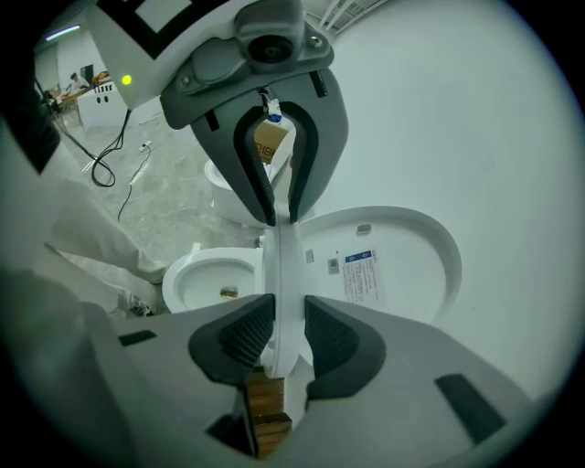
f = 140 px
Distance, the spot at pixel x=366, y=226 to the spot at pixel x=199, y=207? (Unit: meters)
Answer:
roughly 1.147 m
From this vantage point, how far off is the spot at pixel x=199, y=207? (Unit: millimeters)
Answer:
Estimated at 984 mm.
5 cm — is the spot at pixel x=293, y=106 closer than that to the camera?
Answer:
no
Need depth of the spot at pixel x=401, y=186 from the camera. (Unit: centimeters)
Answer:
Approximately 34.7 cm.
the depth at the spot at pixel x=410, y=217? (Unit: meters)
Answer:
Estimated at 0.251 m.
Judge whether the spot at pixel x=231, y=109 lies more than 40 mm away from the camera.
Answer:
yes
